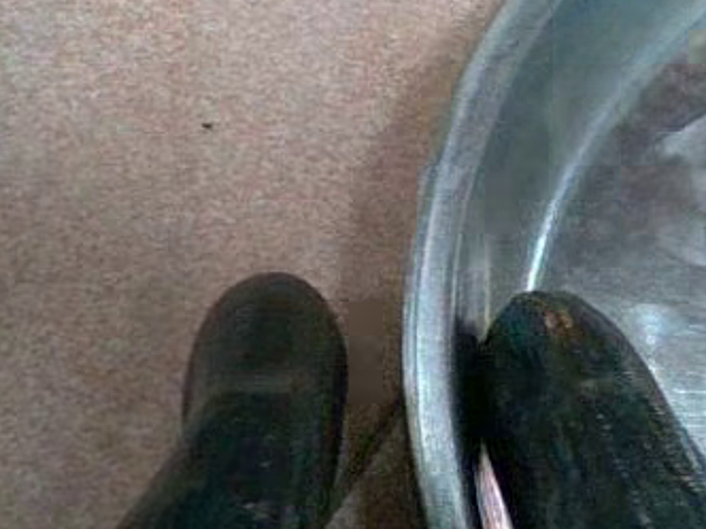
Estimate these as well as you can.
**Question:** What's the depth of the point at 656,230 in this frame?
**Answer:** Approx. 12.0 centimetres

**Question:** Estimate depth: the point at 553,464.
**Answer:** Approx. 7.1 centimetres

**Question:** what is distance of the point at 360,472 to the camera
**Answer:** Approx. 10.2 centimetres

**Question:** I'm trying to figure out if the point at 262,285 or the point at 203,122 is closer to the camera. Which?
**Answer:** The point at 262,285

